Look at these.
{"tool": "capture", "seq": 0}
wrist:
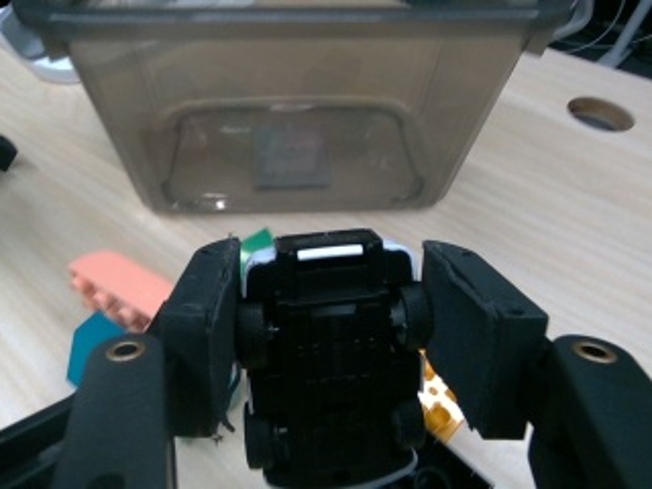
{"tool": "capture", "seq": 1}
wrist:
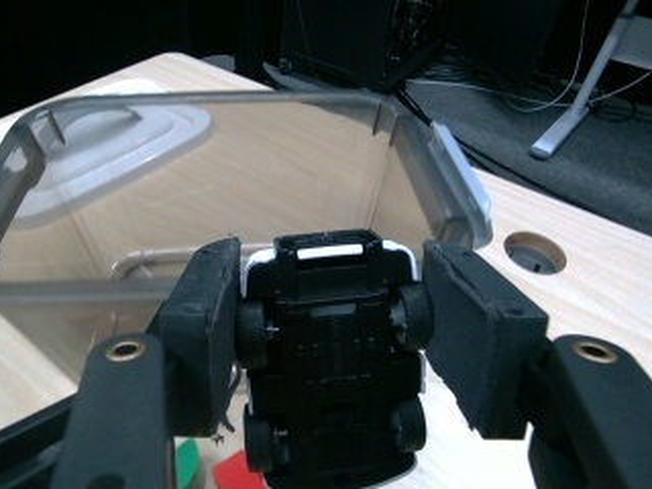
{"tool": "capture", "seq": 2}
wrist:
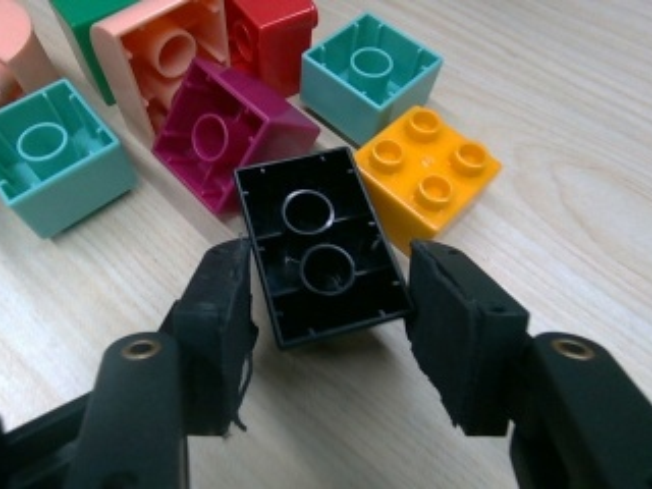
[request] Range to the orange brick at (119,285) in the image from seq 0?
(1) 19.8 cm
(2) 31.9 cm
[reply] (1)
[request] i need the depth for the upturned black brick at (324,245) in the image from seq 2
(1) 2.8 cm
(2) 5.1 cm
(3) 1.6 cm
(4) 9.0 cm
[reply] (4)
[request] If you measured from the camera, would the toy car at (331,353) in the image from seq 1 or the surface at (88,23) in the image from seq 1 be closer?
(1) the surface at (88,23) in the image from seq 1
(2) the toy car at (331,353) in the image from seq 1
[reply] (2)
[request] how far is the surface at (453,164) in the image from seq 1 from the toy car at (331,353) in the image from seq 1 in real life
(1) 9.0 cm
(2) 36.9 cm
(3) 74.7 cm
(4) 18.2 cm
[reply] (4)
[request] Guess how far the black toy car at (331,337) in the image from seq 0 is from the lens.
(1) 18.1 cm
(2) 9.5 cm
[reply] (2)
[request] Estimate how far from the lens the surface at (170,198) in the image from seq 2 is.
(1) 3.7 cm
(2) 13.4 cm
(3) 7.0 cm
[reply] (2)
